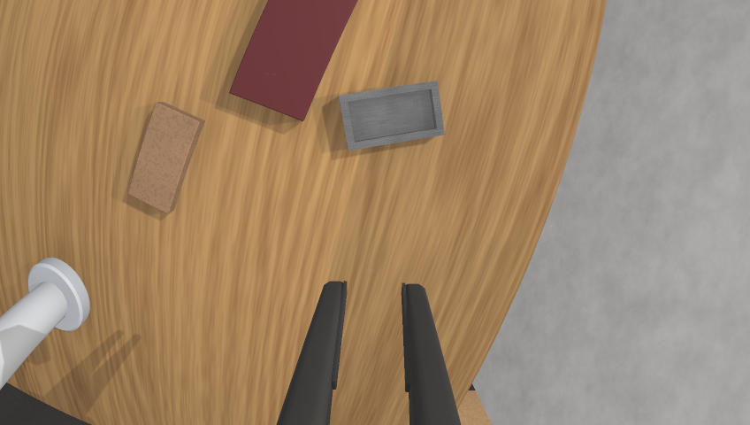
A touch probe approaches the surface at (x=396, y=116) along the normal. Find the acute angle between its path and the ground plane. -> 90 deg
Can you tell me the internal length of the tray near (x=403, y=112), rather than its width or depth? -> 71 mm
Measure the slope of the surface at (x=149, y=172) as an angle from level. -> 0 deg
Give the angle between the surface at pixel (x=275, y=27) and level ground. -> 0 deg
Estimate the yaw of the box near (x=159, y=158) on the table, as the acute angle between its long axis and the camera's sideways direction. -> 63 deg
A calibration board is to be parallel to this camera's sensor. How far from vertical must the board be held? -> 72 deg
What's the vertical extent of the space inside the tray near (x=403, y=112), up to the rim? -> 8 mm
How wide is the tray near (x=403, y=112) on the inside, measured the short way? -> 34 mm
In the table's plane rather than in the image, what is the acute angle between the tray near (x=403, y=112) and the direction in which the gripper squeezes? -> 11 deg
